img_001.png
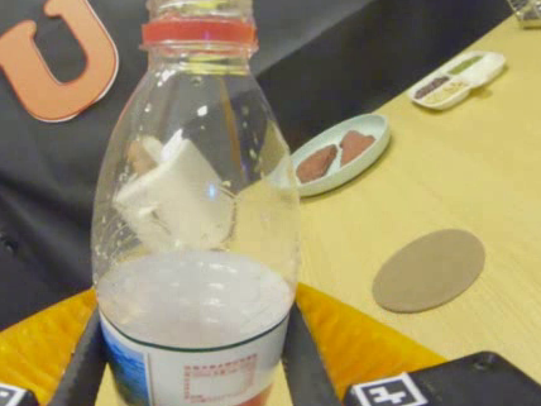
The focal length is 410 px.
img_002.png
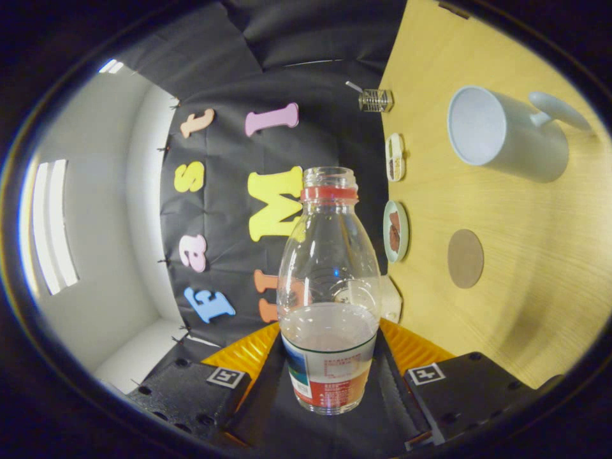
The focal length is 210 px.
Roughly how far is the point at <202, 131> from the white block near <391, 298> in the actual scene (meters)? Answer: 1.33m
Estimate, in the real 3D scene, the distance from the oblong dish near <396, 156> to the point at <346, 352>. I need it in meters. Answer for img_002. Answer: 0.59m
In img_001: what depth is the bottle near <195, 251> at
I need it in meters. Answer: 0.10m
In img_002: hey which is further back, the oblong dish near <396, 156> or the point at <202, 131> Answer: the point at <202, 131>
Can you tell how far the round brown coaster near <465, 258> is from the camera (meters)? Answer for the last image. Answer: 0.23m
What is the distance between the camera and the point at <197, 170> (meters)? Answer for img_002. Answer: 1.03m
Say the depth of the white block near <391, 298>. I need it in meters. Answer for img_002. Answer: 0.52m
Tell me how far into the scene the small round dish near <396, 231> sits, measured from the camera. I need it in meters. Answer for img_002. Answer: 0.55m
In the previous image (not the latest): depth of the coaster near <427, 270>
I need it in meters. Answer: 0.32m
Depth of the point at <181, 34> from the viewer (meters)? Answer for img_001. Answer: 0.09m
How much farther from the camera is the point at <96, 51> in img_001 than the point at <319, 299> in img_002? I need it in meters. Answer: 0.69m
